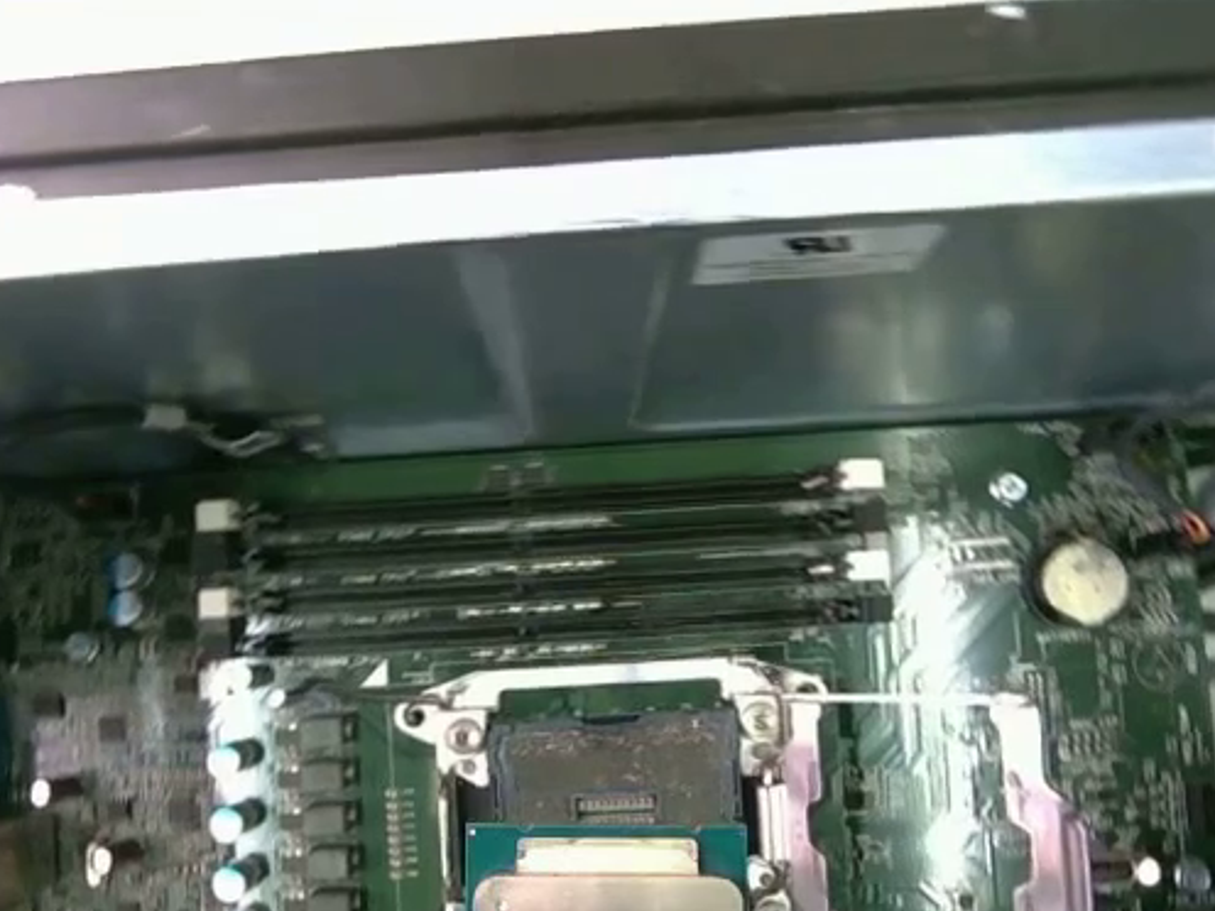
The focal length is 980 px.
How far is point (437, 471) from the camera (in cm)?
23.7
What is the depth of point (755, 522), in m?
0.230
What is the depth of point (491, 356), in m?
0.165
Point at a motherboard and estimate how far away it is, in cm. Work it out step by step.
Pixel: (905, 657)
Opposite edges: (6, 758), (1213, 763)
Span in pixels = √((1213 − 6)² + (763 − 758)²) = 1207 px
True span ≈ 29.1 cm
Distance = focal length × true span / span in pixels = 980 × 29.1 / 1207 = 23.6 cm
